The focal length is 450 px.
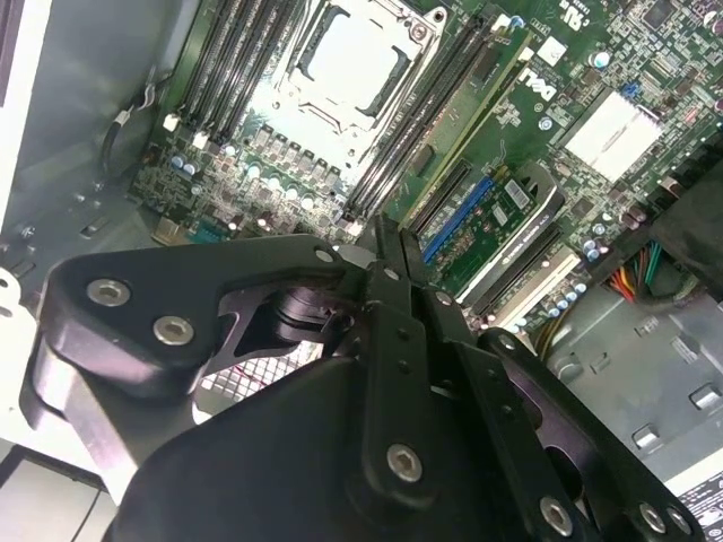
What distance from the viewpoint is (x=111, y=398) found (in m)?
0.069

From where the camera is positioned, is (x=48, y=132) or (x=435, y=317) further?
(x=48, y=132)

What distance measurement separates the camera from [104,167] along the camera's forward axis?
0.254m

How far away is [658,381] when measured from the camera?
0.259 meters

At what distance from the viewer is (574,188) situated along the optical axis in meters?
0.301

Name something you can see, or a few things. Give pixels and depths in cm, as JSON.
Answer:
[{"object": "motherboard", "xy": [589, 69], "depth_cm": 26.3}, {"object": "socket", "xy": [345, 52], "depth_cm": 25.9}]

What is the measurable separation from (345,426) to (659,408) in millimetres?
251

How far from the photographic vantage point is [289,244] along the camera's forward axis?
11.5cm

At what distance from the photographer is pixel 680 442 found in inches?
9.14

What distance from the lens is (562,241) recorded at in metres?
0.322

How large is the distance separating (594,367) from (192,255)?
29.6cm

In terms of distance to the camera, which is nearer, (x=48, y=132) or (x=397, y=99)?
(x=48, y=132)

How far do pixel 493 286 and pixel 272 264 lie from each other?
0.267m

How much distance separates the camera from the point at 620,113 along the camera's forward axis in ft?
0.871

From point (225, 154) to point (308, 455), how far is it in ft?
0.880

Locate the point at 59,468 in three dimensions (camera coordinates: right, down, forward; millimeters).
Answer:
(-918, 613, 1351)

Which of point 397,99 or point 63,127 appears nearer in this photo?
point 63,127

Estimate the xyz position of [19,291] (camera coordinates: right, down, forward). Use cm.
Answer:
(-14.1, 1.0, 18.4)
